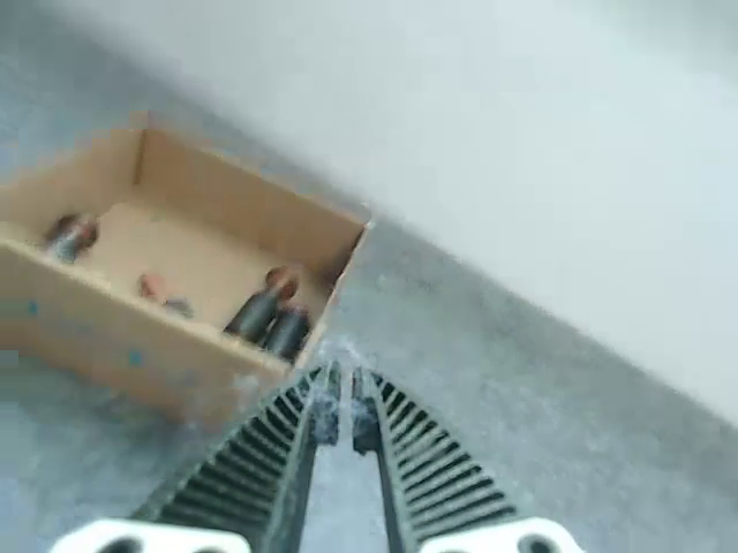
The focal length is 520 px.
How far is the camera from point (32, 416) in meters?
0.19

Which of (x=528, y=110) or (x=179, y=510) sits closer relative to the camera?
(x=179, y=510)

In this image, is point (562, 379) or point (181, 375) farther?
point (562, 379)

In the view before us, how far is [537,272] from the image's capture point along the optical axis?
450mm

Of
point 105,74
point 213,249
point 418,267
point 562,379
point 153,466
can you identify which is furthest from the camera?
point 105,74

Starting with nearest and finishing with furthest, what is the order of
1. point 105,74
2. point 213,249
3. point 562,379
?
point 213,249 → point 562,379 → point 105,74

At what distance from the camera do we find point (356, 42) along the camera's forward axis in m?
0.43

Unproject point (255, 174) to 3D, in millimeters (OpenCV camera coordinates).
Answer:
(-78, -63, 321)

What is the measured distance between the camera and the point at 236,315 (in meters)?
0.27

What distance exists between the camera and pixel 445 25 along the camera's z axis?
0.40 meters

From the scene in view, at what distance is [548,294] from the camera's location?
0.45 metres

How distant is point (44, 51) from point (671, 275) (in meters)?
0.53

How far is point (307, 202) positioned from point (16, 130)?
183 millimetres

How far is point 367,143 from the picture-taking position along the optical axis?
467 millimetres

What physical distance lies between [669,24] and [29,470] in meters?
0.43

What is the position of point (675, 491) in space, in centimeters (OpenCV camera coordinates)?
(17.0, 12.5, 30.2)

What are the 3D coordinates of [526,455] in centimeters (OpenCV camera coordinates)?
(7.6, 9.5, 27.7)

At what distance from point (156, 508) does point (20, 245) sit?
15.8cm

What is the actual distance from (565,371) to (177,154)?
0.29 metres

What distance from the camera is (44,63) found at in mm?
395

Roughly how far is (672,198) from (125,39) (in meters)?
0.49

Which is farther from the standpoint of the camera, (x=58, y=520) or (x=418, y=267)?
(x=418, y=267)

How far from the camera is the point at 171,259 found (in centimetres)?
28.6
